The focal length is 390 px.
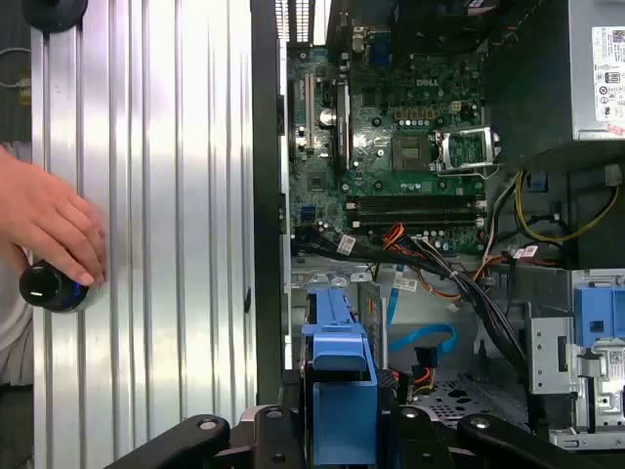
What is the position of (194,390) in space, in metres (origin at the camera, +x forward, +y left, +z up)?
(0.462, 0.138, -0.181)

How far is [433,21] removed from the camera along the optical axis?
362mm

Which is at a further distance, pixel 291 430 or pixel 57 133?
pixel 57 133

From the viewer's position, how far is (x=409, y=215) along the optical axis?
0.44 metres

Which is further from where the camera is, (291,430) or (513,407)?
(513,407)

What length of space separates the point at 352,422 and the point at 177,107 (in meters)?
0.44

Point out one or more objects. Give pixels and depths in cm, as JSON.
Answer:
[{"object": "ribbed aluminium table", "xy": [175, 243], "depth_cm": 46.5}, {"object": "round black knob", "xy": [48, 289], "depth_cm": 40.7}]

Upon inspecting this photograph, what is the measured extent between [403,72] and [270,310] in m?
0.33

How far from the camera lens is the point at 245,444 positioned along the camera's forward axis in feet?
0.35

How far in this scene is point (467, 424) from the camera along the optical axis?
0.11 meters

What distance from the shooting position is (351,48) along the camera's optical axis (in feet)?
1.43

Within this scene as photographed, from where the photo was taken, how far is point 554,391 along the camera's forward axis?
306 millimetres

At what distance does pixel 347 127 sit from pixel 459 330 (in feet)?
0.91

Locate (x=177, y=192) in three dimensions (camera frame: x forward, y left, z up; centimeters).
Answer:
(46.6, 16.0, 5.5)

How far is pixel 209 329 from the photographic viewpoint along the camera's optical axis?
463 mm

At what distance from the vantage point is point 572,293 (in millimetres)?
308

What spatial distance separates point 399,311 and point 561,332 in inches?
7.27

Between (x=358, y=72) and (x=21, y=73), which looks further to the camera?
(x=21, y=73)
